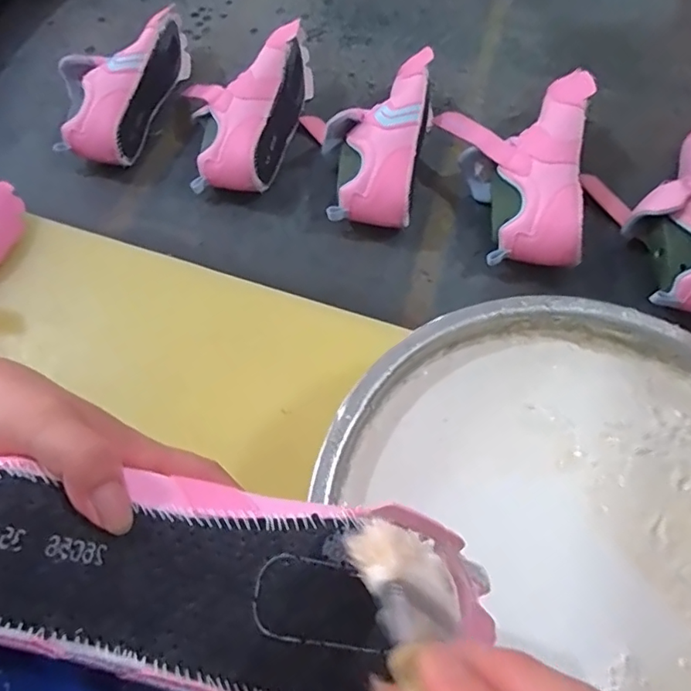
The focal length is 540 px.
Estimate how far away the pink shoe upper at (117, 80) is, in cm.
68.1
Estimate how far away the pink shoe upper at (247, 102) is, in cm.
65.7
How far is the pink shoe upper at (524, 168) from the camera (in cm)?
59.4
